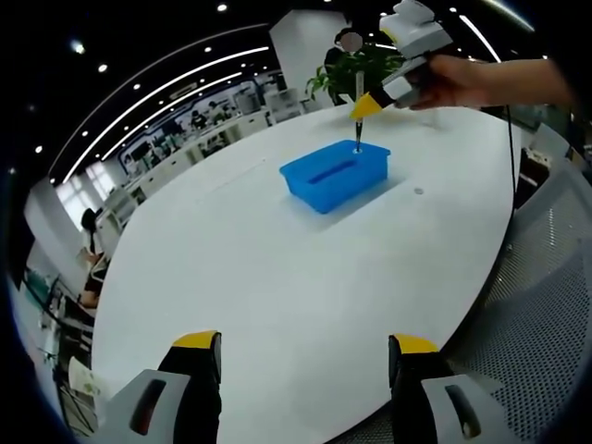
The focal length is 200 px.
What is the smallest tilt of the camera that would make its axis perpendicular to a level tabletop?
Roughly 52°.
